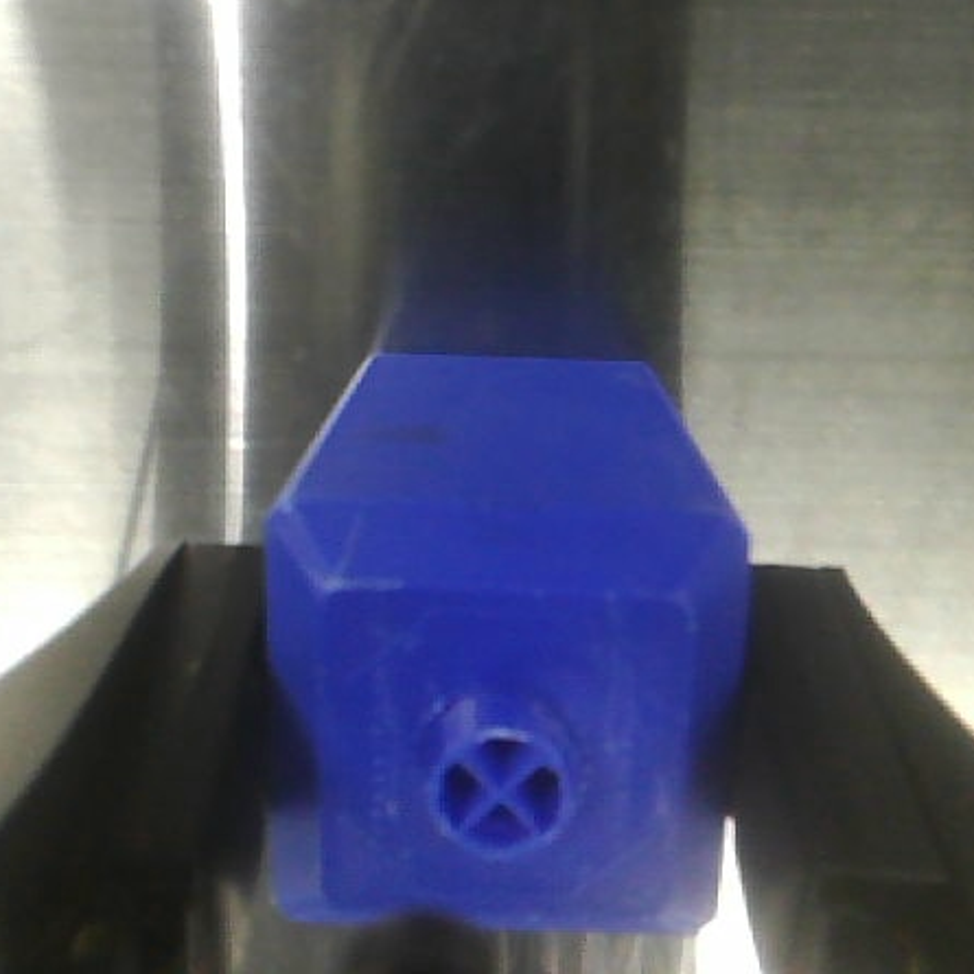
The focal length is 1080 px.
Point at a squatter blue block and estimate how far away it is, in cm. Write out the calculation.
Position in the image: (511, 574)
Opposite edges: (270, 634), (743, 650)
Apparent span = √((743 − 270)² + (650 − 634)²) = 473 px
True span ≈ 4.2 cm
Depth = focal length × true span / apparent span = 1080 × 4.2 / 473 = 9.6 cm
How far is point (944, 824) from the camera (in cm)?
7.5
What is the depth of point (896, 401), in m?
0.162
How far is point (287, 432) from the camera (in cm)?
16.2
